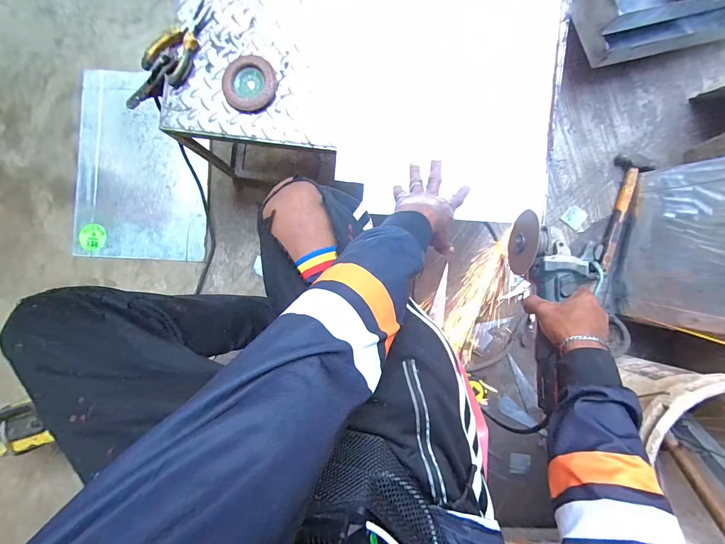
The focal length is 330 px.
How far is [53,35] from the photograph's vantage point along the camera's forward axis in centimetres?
89.2

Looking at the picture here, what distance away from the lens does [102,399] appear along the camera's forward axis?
36.2cm

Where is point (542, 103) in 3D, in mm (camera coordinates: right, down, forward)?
(296, -277, 539)

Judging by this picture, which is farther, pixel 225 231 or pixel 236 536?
pixel 225 231

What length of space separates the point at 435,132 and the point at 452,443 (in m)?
0.479

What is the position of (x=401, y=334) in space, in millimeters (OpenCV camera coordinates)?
(42, 67, 349)

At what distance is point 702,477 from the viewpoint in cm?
54.9

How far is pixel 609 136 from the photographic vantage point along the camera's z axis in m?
0.832

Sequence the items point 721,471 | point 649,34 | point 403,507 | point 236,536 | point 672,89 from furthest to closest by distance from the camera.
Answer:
point 672,89
point 649,34
point 721,471
point 403,507
point 236,536

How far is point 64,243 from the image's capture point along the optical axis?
0.842 metres

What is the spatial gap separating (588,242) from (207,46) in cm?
92.5

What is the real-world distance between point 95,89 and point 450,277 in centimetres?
106.3

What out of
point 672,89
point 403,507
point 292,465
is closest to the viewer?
point 292,465

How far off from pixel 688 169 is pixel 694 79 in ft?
1.046

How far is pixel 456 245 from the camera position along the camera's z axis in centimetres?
83.9

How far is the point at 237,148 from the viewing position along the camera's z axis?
2.781 ft

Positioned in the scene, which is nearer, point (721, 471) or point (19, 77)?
point (721, 471)

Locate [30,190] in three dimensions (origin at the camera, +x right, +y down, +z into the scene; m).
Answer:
(-0.810, -0.200, 0.799)

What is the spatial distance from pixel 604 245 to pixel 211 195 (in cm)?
100.2

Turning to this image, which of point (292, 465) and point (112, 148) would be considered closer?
point (292, 465)

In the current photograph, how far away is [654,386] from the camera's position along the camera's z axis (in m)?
0.555

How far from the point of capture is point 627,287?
0.806 m

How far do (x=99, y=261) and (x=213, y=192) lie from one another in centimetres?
34.0
